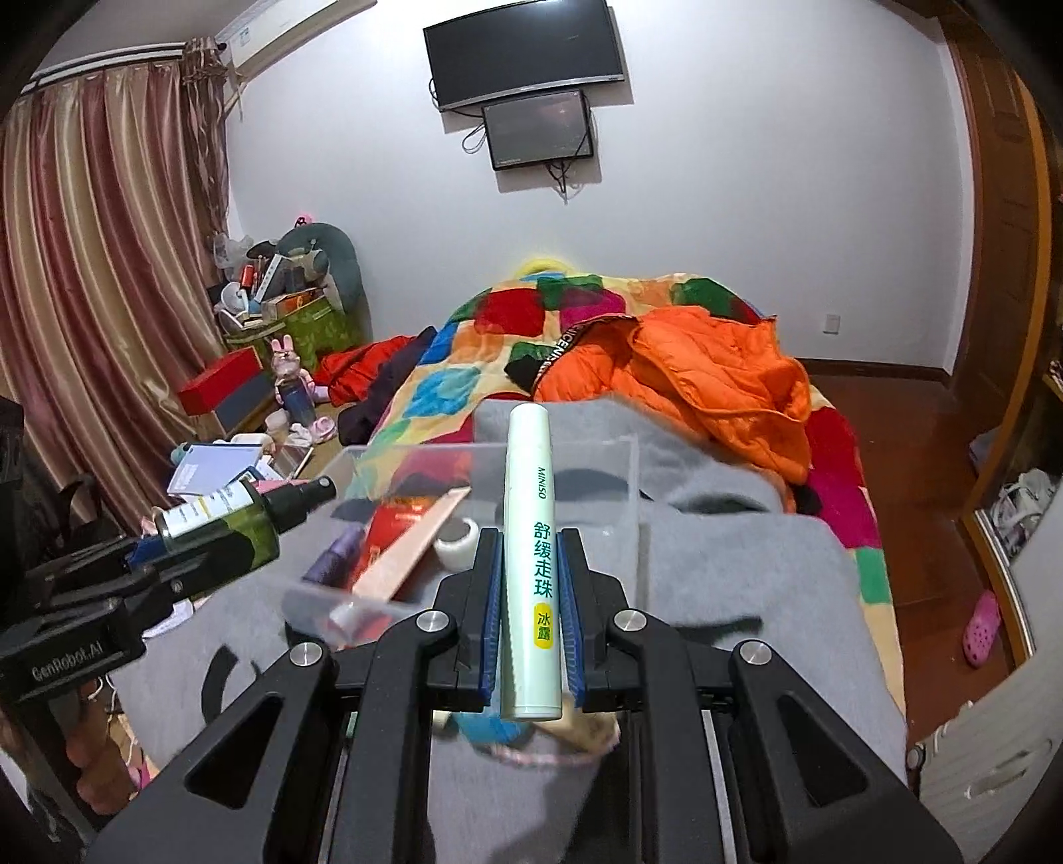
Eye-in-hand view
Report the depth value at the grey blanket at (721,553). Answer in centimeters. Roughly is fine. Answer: about 26 centimeters
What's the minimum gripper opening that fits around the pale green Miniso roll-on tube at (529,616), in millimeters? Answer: about 14 millimeters
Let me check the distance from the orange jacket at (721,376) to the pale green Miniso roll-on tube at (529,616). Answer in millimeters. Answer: about 443 millimeters
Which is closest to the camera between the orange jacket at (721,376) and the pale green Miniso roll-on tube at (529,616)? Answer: the pale green Miniso roll-on tube
